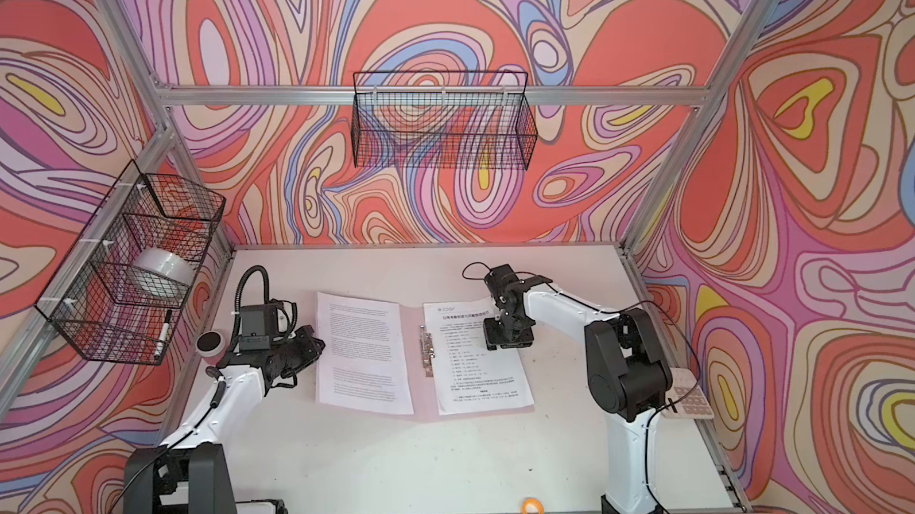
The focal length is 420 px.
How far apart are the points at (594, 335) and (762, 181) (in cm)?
54.7
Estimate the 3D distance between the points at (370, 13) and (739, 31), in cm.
73.3
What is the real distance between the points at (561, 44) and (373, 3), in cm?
39.7
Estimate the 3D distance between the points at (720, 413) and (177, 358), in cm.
124.2
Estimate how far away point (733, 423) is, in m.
0.872
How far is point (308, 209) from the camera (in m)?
1.178
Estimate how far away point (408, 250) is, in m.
1.269
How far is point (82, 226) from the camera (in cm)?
68.0
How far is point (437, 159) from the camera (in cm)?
108.7
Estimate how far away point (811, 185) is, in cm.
70.6
